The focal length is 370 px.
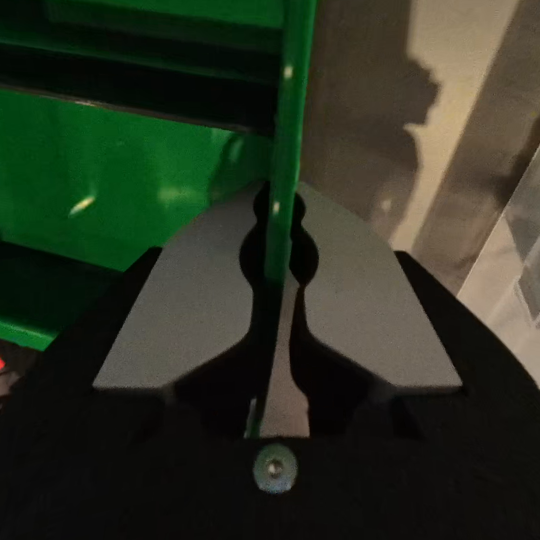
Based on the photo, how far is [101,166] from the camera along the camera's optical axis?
19.6cm

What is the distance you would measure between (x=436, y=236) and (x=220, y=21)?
142mm

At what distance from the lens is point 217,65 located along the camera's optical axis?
14.9cm

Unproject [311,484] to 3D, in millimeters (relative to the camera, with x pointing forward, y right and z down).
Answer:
(54, 5, 27)

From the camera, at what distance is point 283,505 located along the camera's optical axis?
0.05 meters

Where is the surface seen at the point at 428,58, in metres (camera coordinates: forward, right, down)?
(0.140, 0.065, -0.087)

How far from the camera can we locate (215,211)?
0.11 meters

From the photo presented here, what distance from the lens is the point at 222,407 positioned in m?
0.08

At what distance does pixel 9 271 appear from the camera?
0.23 m

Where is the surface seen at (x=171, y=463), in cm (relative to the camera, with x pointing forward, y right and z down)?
(5.6, -1.3, 2.5)

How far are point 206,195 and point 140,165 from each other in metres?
0.04

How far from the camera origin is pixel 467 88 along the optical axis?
0.467 ft

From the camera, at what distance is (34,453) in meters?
0.06

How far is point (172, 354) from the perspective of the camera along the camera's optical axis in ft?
0.24
